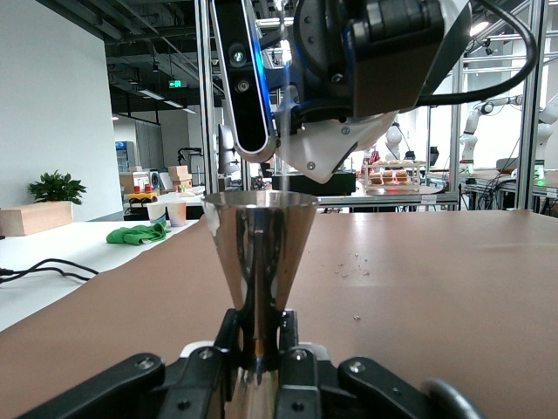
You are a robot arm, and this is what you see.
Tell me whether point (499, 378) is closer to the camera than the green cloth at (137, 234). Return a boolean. True
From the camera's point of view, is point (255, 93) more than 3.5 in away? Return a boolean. True
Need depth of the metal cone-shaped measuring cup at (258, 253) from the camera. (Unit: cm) Approx. 12.0 cm.
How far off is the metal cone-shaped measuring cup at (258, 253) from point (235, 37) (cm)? Approx. 13.2 cm.
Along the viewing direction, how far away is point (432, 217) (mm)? Approx. 1144 mm.
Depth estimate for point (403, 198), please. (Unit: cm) Approx. 185.8 cm.
